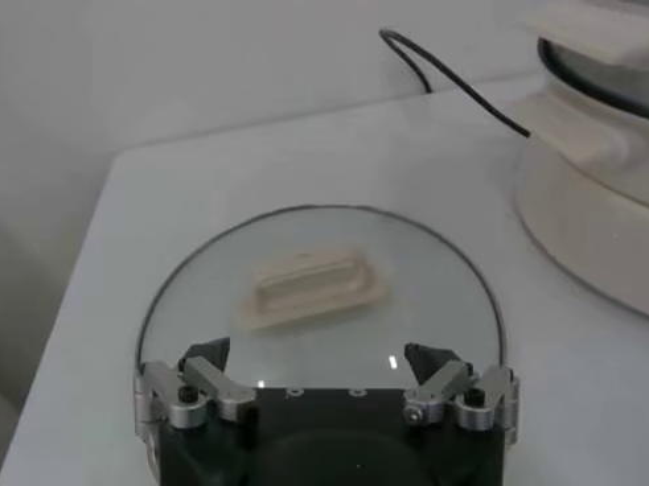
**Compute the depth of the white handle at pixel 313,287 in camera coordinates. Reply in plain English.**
The depth is 311 millimetres.

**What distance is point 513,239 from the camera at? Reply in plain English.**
Approximately 393 millimetres.

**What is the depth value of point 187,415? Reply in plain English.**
Roughly 137 millimetres.

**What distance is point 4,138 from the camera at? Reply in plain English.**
That's 532 millimetres.

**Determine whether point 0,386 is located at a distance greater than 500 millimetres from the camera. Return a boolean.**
true

